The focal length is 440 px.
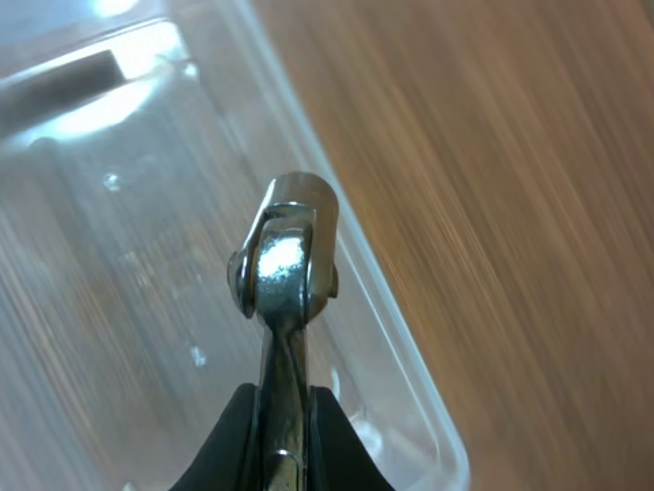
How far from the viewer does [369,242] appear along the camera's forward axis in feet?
1.000

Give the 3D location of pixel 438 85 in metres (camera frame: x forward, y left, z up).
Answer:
(0.330, -0.080, 0.117)

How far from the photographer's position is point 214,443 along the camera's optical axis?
0.215ft

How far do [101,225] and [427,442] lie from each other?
0.837 ft

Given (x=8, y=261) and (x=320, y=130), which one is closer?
(x=8, y=261)

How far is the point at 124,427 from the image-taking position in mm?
251

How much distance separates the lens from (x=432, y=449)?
30.7 cm

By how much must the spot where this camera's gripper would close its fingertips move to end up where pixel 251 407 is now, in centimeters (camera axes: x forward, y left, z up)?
(-1.6, 0.4, 0.5)

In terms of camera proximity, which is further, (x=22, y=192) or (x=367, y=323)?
(x=367, y=323)

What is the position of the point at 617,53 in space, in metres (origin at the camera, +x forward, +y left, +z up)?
(0.380, -0.234, 0.155)

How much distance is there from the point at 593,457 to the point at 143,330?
0.334 metres

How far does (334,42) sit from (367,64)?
27mm

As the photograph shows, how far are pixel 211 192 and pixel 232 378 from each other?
4.62 inches

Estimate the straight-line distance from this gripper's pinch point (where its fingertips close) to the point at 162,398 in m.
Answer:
0.196

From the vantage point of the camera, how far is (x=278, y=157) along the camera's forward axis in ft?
0.954

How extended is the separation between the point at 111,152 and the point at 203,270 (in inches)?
3.66

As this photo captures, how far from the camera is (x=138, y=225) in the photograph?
0.859 feet

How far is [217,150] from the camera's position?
27.9 centimetres

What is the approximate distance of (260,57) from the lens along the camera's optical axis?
293 mm

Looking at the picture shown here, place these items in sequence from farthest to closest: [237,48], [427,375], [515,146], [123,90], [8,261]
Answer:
[515,146]
[427,375]
[237,48]
[123,90]
[8,261]

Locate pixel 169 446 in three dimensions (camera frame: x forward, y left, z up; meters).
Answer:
(0.258, 0.095, -0.121)

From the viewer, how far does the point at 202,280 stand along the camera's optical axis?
271 millimetres

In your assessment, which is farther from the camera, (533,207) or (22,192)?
(533,207)

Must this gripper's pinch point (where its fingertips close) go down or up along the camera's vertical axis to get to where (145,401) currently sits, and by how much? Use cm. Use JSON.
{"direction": "down", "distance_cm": 5.9}

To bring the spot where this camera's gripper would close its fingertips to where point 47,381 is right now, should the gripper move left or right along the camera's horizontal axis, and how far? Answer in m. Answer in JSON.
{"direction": "left", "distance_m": 0.153}

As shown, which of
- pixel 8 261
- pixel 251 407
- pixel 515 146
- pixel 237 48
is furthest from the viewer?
pixel 515 146

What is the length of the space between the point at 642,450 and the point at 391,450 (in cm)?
20.3
